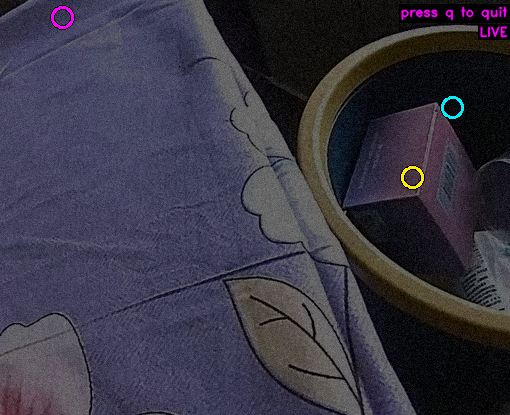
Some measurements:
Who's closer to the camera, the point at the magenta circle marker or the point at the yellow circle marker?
The point at the yellow circle marker.

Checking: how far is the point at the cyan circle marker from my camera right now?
32.3 cm.

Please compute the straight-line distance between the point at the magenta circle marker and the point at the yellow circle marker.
30.8 cm.

